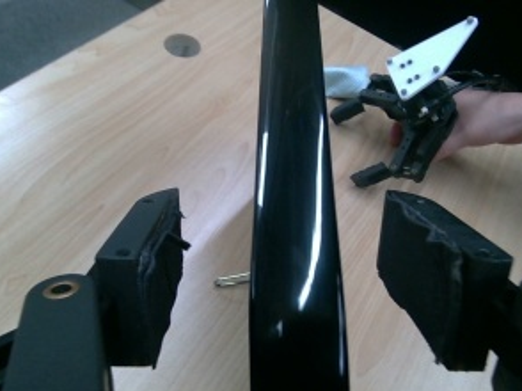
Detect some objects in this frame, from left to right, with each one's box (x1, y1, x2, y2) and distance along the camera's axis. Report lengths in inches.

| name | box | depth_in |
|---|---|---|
| small metal screw | [215, 272, 250, 286] | 14.2 |
| white cloth | [325, 66, 369, 100] | 19.6 |

